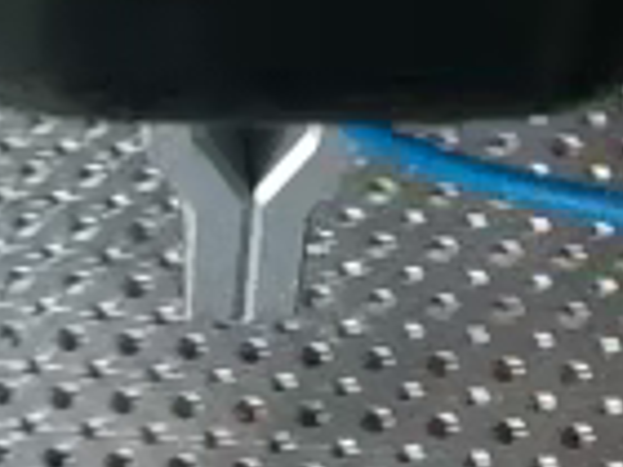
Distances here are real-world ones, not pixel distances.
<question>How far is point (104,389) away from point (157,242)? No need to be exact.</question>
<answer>0.05 m</answer>
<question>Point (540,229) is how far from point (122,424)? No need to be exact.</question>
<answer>0.15 m</answer>
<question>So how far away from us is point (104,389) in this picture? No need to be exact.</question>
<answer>0.44 m</answer>
